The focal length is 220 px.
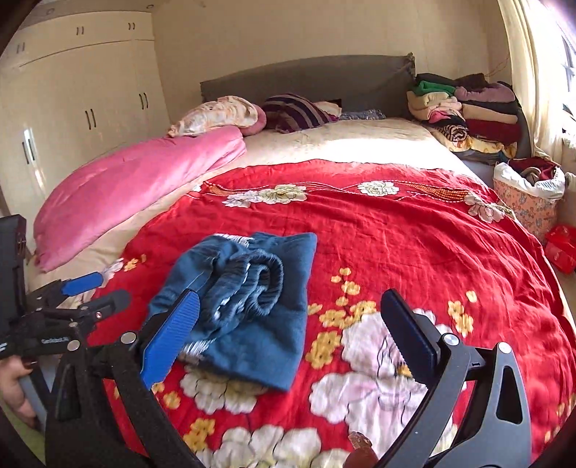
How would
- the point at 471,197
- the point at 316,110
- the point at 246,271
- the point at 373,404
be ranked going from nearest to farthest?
1. the point at 373,404
2. the point at 246,271
3. the point at 471,197
4. the point at 316,110

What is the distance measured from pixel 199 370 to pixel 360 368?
0.174 metres

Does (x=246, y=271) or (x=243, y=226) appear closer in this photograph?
(x=246, y=271)

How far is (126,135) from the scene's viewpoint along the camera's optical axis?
6.206 ft

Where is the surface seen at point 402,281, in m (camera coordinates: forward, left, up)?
(0.269, -0.152, -0.064)

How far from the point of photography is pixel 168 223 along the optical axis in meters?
0.466

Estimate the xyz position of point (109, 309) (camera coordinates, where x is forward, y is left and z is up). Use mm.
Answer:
(129, 141, -61)

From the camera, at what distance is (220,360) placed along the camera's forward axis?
7.51 inches

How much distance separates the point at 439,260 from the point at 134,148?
1.181 m

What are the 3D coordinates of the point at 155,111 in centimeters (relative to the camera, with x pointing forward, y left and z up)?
(219.7, 170.1, 156.3)

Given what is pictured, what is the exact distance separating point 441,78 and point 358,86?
747 mm

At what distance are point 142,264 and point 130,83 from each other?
9.040 ft

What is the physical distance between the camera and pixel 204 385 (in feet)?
0.625

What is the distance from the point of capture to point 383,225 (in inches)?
14.72

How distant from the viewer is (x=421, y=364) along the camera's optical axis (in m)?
0.063

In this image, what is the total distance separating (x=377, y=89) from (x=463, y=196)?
66.48 inches

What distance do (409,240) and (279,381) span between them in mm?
287

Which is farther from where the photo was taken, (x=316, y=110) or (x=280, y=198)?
(x=316, y=110)

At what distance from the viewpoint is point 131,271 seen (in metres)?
0.368

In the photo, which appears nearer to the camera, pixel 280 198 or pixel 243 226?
pixel 243 226

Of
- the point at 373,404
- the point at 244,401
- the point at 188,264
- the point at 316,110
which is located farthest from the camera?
the point at 316,110

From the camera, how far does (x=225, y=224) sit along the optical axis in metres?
0.438

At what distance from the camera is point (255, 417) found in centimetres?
16.1
